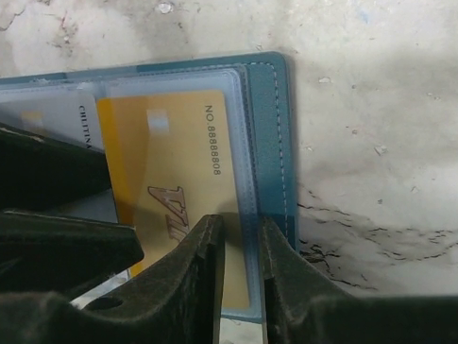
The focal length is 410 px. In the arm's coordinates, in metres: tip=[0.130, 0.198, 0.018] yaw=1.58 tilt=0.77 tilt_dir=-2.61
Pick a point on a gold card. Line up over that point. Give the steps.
Gold card: pixel (164, 129)
Where the gripper would land: (241, 224)
Gap right in the image ≈ -0.027 m
Gap up in the image ≈ 0.035 m
Image right, in the arm's axes = (cos(yaw), sin(yaw)) = (cos(1.58), sin(1.58)) = (-0.009, 1.000)
Image up, in the arm's axes = (-sin(yaw), cos(yaw)) = (-1.000, -0.009)
Move = gap right × image right + gap up × image up = -0.027 × (-0.009, 1.000) + 0.035 × (-1.000, -0.009) = (-0.035, -0.027) m
Target = tip + move = (0.130, 0.198) + (-0.035, -0.027) = (0.095, 0.171) m
Length of the move = √((-0.035)² + (-0.027)²) = 0.044 m
Lined up to begin with (within 0.02 m)? 0.044 ≥ 0.02, so no
